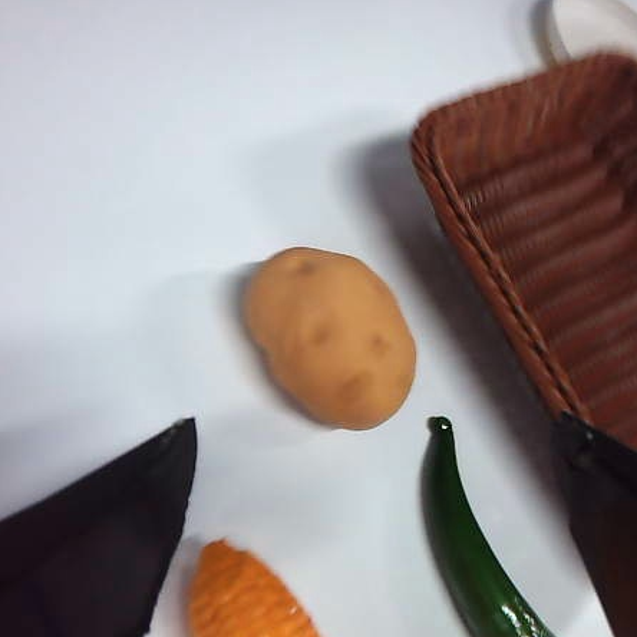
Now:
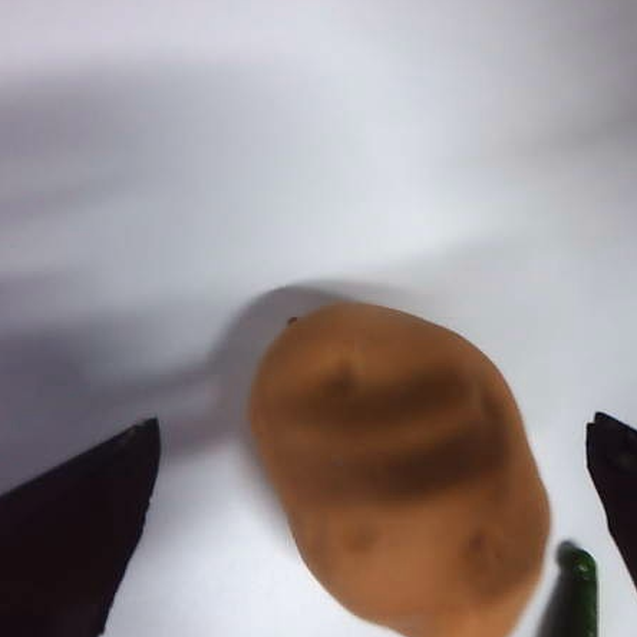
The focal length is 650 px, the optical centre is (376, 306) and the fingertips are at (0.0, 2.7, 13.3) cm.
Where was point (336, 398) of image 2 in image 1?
[302, 275]
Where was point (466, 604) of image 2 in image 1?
[375, 375]
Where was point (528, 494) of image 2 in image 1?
[401, 327]
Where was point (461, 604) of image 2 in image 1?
[372, 374]
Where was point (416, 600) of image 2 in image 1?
[349, 367]
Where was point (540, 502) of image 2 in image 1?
[408, 337]
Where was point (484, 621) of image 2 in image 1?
[384, 386]
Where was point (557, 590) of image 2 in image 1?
[429, 448]
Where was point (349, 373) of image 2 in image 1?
[307, 265]
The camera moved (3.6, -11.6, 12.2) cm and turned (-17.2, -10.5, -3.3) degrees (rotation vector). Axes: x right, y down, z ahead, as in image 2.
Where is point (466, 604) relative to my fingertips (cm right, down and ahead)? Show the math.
Same point in image 1: (375, 375)
Lens distortion: small
Without the rotation = (375, 375) rotated by (17.2, 10.5, 3.3) degrees = (499, 180)
Parallax in y = 180 - 604 = -424 px
Pixels from centre = 180 - 306 = -126 px
Depth = (focal length × move down - pixels from centre × move ahead) / parallax = (650 × (-11.6) - (-126) × 12.2) / (-424) = (-7540 - (-1537.2)) / (-424) = -6002.8 / (-424) = 14.2 cm
Right of the camera = (x - centre x) × depth / focal length = (466 - 376) × 14.2 / 650 = 2.0 cm
Down from the camera = (y - centre y) × depth / focal length = (604 - 306) × 14.2 / 650 = 6.5 cm
From the fingertips = (right, down, depth) - fingertips = (2.0, 6.5, 14.2) - (0.0, 2.7, 13.3) = (2.0, 3.8, 0.9) cm
Between the fingers? no
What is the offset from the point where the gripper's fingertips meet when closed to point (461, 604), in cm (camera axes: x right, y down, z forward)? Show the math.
Same point in image 1: (372, 374)
Lens distortion: small
Without the rotation = (372, 374) rotated by (17.2, 10.5, 3.3) degrees = (496, 179)
Parallax in y = 179 - 604 = -425 px
Pixels from centre = 179 - 306 = -127 px
Depth = (focal length × move down - pixels from centre × move ahead) / parallax = (650 × (-11.6) - (-127) × 12.2) / (-425) = (-7540 - (-1549.4)) / (-425) = -5990.6 / (-425) = 14.1 cm
Right of the camera = (x - centre x) × depth / focal length = (461 - 376) × 14.1 / 650 = 1.8 cm
Down from the camera = (y - centre y) × depth / focal length = (604 - 306) × 14.1 / 650 = 6.5 cm
From the fingertips = (right, down, depth) - fingertips = (1.8, 6.5, 14.1) - (0.0, 2.7, 13.3) = (1.8, 3.8, 0.8) cm
Between the fingers? no
